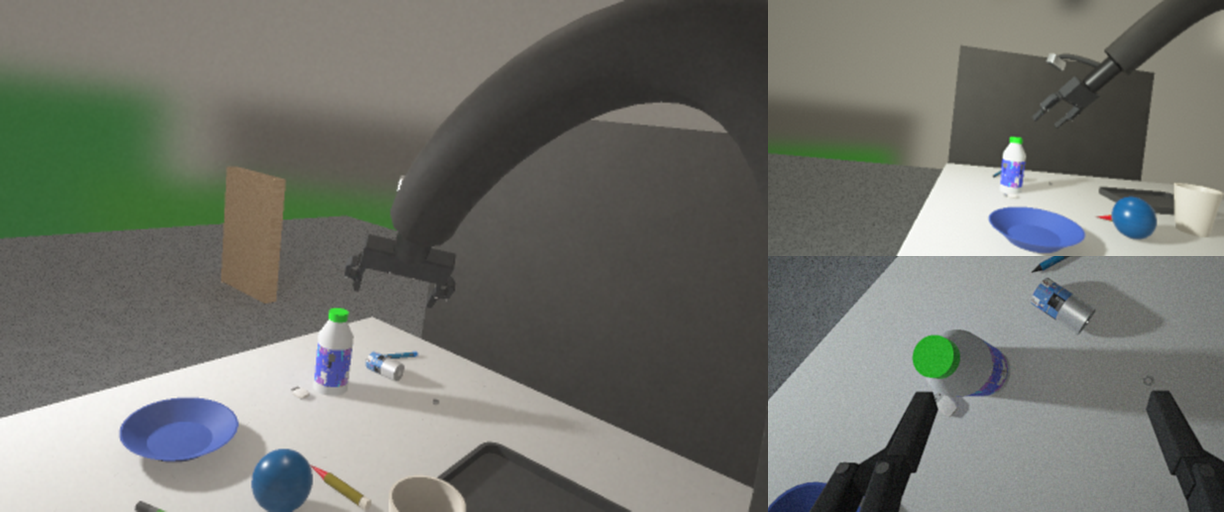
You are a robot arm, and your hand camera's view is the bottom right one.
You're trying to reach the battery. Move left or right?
right
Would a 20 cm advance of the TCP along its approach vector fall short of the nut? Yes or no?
No
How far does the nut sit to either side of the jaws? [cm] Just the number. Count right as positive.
11.5
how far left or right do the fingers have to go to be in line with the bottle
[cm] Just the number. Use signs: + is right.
-5.7
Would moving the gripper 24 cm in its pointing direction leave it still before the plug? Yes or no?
No
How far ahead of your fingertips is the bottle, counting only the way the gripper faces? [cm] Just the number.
6.7
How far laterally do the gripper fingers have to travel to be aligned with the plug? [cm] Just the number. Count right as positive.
-9.8
